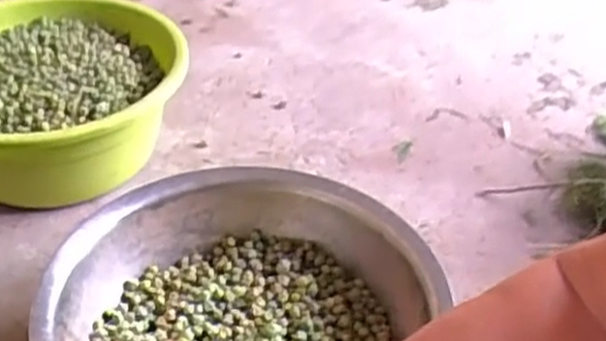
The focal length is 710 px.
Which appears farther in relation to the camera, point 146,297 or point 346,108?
point 346,108

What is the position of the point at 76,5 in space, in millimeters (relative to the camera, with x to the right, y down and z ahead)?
(-390, -284, 1196)

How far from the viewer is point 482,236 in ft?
3.454

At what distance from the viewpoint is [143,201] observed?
0.873 m

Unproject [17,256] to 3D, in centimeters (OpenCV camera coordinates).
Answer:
(-40.6, 12.2, 96.4)

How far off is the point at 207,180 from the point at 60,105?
0.854 feet

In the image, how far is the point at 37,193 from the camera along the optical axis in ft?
3.284

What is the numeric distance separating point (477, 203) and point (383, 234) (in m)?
0.299

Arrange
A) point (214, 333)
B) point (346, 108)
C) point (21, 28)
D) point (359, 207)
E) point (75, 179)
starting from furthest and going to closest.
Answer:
point (346, 108), point (21, 28), point (75, 179), point (359, 207), point (214, 333)

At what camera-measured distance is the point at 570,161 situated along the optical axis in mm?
1210

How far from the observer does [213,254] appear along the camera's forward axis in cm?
93.0

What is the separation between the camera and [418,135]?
127.2cm

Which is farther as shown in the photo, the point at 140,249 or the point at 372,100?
the point at 372,100

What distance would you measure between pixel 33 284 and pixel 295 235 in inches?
14.58

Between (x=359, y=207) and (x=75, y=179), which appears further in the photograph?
(x=75, y=179)

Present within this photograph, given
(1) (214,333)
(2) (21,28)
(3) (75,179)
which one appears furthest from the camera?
(2) (21,28)

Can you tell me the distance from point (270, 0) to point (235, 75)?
38.4 centimetres

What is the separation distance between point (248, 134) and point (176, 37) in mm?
244

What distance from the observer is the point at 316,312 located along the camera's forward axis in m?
0.845

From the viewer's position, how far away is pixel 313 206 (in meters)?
0.930

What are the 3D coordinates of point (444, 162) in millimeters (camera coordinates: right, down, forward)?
(232, -12, 1212)

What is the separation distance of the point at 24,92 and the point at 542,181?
2.630ft

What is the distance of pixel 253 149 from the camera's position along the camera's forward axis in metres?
1.203
